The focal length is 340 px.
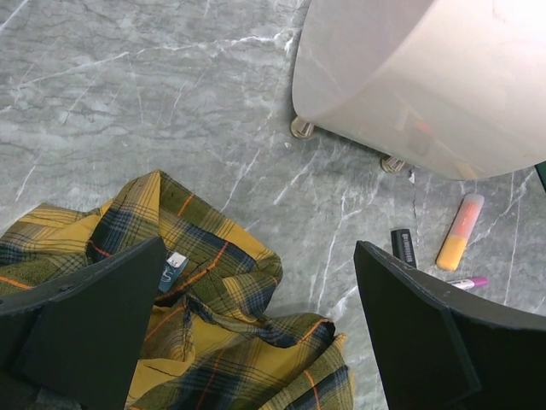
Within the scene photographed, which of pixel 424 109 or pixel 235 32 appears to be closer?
pixel 424 109

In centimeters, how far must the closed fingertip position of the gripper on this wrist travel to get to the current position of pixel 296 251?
19.9

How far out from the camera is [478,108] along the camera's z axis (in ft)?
0.710

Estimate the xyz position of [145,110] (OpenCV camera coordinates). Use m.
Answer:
(-0.115, -0.088, 0.304)

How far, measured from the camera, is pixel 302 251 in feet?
1.138

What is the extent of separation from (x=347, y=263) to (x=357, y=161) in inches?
4.73

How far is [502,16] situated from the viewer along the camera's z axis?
0.172m

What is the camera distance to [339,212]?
372 millimetres

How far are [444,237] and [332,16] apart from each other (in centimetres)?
30.4

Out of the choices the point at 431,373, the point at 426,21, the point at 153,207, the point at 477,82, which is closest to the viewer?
the point at 431,373

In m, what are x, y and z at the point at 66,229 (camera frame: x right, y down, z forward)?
(-0.148, 0.016, 0.238)

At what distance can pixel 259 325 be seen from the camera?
0.973ft

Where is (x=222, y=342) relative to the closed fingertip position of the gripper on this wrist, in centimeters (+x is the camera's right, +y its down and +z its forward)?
(-3.2, 8.5, 10.4)

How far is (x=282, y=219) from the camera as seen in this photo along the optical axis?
34.3 cm

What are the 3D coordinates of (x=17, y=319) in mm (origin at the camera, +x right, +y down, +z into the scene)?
(-50, 22, 65)

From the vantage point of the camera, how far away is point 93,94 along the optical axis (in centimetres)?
28.8

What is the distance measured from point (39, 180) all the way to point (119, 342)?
0.216 m

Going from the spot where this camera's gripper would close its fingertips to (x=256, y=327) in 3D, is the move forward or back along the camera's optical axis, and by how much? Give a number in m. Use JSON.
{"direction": "forward", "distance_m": 0.106}

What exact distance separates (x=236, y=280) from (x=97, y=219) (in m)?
0.115

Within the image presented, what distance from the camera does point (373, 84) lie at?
0.687 ft

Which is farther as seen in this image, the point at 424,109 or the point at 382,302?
the point at 424,109

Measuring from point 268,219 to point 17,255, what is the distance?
0.673ft

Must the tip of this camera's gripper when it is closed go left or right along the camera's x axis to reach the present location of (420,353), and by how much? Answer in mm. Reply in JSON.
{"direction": "right", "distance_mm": 44}

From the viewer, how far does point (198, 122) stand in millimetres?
322

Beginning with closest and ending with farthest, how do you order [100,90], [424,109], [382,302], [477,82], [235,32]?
[382,302] < [477,82] < [424,109] < [100,90] < [235,32]

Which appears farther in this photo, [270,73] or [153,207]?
[270,73]

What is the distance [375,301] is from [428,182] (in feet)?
1.190
